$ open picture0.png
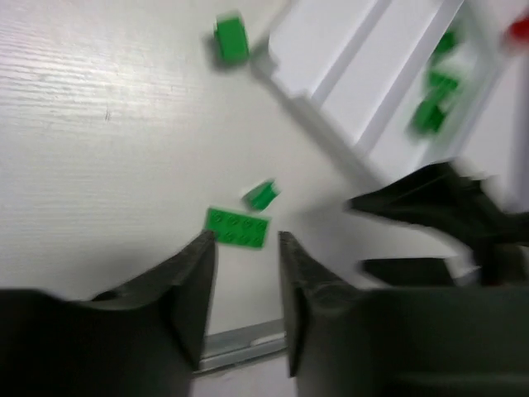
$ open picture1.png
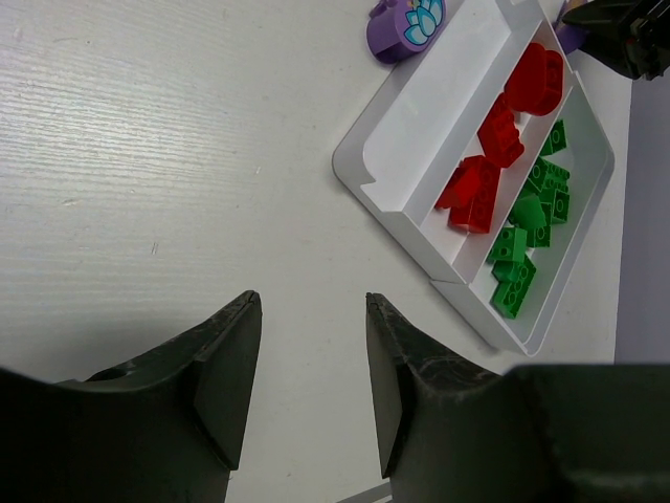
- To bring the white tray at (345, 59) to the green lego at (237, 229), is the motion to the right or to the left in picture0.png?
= left
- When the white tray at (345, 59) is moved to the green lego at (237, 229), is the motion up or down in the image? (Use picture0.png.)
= down
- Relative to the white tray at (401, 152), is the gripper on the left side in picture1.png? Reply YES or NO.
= YES
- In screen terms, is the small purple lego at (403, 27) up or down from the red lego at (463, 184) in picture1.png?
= up
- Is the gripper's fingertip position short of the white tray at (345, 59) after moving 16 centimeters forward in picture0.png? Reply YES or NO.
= YES
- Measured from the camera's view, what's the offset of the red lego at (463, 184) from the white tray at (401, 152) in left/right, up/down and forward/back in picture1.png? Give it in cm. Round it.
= right by 5, down by 3, back by 0
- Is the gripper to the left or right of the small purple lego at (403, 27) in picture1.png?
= left
